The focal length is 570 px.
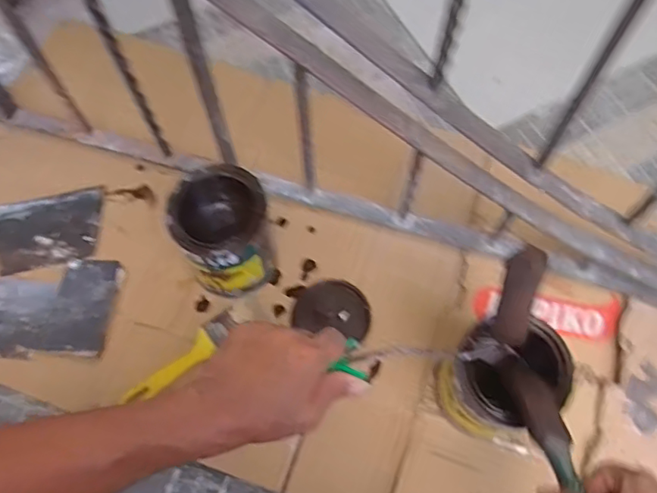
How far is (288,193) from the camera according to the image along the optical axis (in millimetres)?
708

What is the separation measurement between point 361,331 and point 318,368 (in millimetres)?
241

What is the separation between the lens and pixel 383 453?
0.616 metres

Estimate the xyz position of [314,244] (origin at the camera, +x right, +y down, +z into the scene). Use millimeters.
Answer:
(-17, -2, 727)

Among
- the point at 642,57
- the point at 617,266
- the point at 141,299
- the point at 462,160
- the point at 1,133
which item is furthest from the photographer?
the point at 642,57

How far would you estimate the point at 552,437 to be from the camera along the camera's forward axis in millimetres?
444

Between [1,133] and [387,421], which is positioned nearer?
[387,421]

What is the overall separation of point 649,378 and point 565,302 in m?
0.123

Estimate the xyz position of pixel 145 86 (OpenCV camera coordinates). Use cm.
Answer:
(-26.3, -23.0, 82.2)

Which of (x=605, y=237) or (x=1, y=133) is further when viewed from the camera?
(x=1, y=133)

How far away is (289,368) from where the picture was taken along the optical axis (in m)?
0.429

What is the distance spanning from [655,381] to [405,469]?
1.000 ft

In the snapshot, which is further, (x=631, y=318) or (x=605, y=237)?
(x=631, y=318)

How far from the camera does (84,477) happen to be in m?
0.354

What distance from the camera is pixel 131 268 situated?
0.717m

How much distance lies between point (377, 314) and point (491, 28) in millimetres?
482

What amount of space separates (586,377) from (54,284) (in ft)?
2.097

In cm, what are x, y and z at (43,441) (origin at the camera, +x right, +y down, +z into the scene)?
(-17.4, 11.9, 35.0)

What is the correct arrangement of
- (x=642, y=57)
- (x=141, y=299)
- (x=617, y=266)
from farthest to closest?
(x=642, y=57)
(x=141, y=299)
(x=617, y=266)

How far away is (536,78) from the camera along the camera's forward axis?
33.55 inches

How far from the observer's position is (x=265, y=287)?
27.58 inches

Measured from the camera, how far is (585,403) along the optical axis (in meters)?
0.626

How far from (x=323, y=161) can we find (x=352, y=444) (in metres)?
0.443
